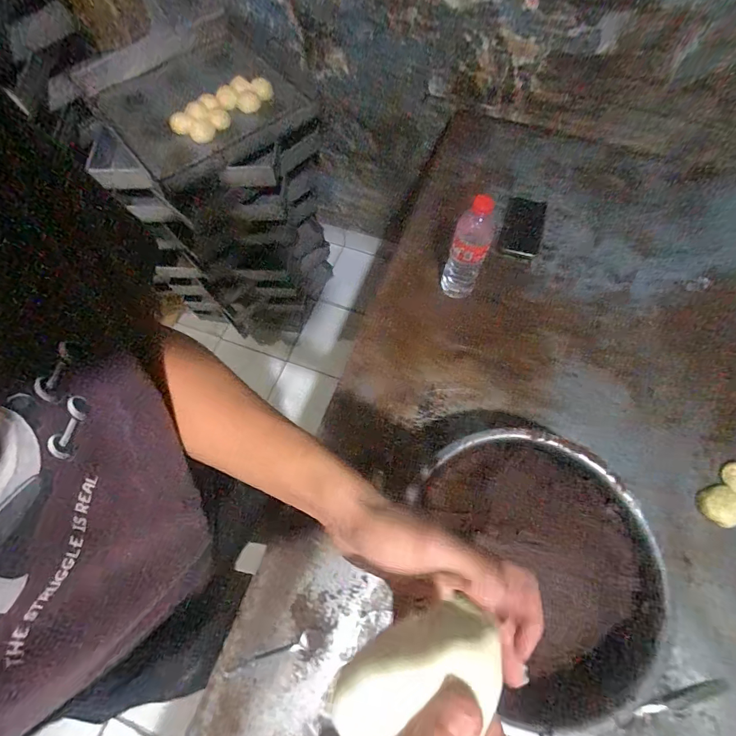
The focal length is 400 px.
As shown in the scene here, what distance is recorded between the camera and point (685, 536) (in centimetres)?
65.1

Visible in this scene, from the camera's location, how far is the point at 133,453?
0.292m

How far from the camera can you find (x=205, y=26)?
1051mm

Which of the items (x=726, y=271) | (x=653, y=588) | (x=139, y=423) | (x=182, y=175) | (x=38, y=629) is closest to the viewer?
(x=38, y=629)

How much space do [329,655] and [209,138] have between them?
1.131m

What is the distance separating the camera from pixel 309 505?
312mm

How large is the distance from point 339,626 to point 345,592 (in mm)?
45

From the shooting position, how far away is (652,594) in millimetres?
513

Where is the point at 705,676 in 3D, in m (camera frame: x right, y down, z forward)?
(0.481, 0.440, 0.569)

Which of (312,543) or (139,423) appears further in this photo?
(312,543)

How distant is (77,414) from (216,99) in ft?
3.421

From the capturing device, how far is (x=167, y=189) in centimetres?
97.6

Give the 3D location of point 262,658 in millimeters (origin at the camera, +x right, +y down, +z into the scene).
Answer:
(-154, 422, 581)

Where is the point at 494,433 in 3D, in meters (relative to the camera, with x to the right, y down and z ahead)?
(0.186, 0.096, 0.586)

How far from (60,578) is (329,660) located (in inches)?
18.43

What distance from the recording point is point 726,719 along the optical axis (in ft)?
1.795

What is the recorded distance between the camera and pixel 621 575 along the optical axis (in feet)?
1.756

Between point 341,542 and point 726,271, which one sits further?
point 726,271

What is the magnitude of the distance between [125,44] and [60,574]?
3.792ft

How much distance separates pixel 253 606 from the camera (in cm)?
60.7

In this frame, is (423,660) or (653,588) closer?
(423,660)

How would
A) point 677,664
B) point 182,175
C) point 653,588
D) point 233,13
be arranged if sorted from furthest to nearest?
point 233,13, point 182,175, point 677,664, point 653,588

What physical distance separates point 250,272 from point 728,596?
1314 millimetres
